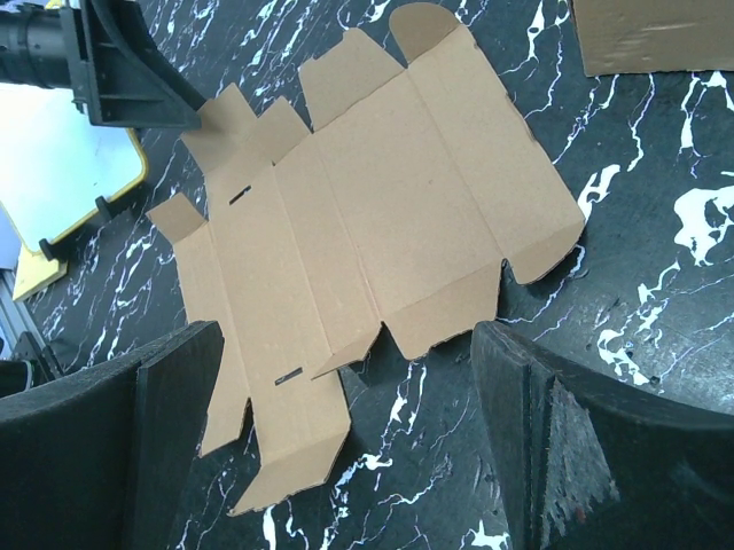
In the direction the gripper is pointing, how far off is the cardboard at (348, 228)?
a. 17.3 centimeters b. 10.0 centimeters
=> a
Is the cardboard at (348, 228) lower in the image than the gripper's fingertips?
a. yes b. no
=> b
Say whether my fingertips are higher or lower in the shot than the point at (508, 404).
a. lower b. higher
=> b
